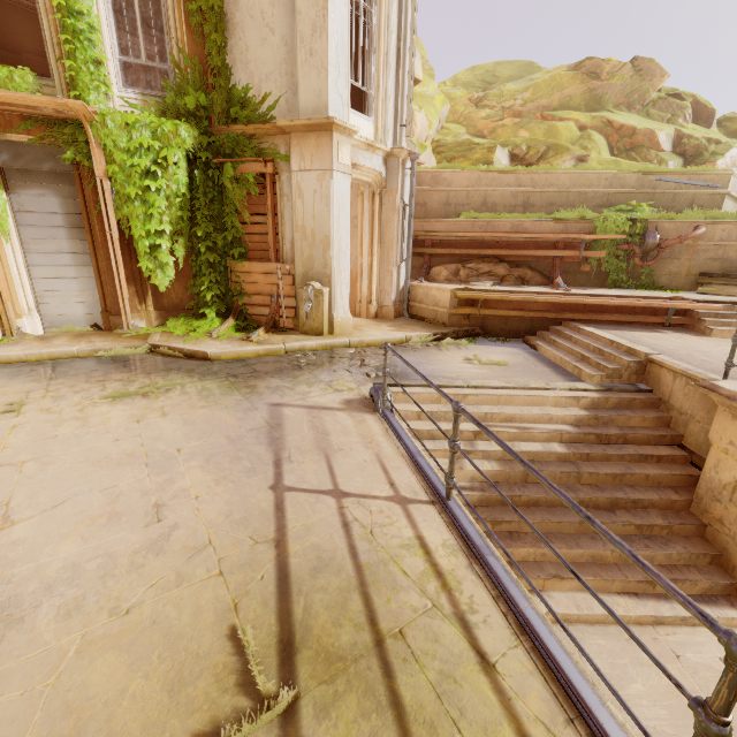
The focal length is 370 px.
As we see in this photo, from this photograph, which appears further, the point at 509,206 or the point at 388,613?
the point at 509,206

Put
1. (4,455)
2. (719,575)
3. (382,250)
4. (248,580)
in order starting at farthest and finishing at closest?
(382,250)
(719,575)
(4,455)
(248,580)

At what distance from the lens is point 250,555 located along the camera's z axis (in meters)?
2.80

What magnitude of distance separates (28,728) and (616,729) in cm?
285

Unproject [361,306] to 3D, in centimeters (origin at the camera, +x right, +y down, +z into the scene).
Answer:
(-23, -188, 1125)

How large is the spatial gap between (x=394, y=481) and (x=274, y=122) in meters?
7.95

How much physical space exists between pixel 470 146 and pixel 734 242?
10.5 metres

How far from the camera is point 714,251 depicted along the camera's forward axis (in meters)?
10.4

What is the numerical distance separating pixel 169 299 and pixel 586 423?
972cm

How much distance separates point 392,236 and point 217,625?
9.88 meters

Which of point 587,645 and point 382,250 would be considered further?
point 382,250

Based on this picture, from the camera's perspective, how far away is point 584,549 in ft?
15.4

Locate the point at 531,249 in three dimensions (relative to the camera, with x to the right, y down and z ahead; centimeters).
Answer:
(513, -375, 1161)

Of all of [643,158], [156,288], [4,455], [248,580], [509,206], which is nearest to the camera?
[248,580]

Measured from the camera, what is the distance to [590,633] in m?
4.23

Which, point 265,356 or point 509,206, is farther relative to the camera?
point 509,206

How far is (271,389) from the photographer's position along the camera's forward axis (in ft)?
19.6

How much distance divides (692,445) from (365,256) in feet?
27.6

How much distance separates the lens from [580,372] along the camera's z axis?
6.97 meters

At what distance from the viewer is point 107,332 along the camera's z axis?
874cm

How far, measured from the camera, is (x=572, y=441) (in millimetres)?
5871

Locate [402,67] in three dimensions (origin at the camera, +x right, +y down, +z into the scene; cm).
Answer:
(86, -767, 938)

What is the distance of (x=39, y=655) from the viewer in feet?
6.88
